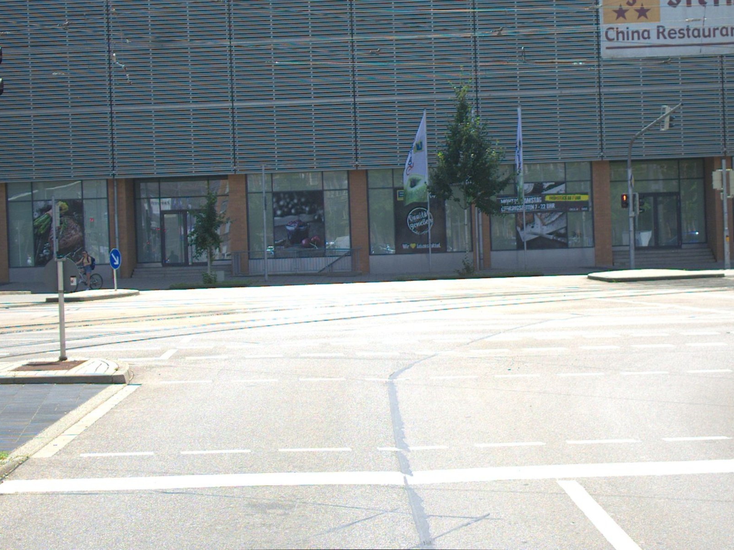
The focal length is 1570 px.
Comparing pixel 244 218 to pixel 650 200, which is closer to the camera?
pixel 650 200

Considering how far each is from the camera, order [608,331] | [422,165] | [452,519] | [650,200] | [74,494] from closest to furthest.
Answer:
[452,519], [74,494], [608,331], [650,200], [422,165]

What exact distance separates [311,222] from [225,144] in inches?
200

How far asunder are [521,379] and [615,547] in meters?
8.67

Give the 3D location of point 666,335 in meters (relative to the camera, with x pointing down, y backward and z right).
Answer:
(0.82, -21.38, 4.07)

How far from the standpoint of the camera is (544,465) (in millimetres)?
10530

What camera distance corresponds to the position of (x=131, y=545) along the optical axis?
787cm

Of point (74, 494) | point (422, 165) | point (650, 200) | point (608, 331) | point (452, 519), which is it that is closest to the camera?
point (452, 519)

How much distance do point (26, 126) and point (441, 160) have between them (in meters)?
18.4

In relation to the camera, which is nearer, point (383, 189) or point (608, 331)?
point (608, 331)

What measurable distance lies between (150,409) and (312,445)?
286 centimetres

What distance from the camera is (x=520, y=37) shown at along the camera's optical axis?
225 feet

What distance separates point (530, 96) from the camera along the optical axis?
68691 millimetres

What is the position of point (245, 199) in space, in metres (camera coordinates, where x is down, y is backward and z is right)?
(-3.36, -69.72, -5.41)

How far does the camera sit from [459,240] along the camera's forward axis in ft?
228

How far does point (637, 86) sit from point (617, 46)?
1950mm

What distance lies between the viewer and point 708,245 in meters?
70.3

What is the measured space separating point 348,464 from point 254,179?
2344 inches

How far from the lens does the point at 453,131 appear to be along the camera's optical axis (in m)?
68.8

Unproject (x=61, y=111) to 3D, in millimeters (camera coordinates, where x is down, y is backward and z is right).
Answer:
(-7168, -69362, -13496)

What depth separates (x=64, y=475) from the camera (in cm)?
1029

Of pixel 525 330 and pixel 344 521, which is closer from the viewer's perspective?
pixel 344 521

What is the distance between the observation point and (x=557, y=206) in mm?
69362
